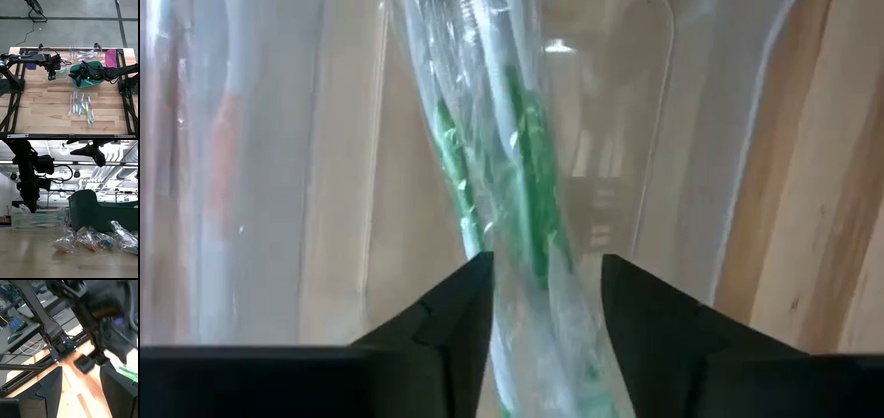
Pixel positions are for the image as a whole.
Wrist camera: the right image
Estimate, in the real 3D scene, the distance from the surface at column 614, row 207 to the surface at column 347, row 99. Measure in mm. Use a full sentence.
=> The real-world distance between the surface at column 614, row 207 and the surface at column 347, row 99 is approximately 126 mm.
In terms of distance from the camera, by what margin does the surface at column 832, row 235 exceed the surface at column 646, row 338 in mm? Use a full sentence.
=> The camera's distance to the surface at column 832, row 235 is greater than its distance to the surface at column 646, row 338 by 96 mm.
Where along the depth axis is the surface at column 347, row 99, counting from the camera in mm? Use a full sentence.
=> Along the camera's viewing axis, the surface at column 347, row 99 is 161 mm out.
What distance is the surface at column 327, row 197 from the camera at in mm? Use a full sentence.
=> The camera is separated from the surface at column 327, row 197 by 168 mm.
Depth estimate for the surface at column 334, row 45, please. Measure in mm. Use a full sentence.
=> In this image, the depth of the surface at column 334, row 45 is roughly 158 mm.
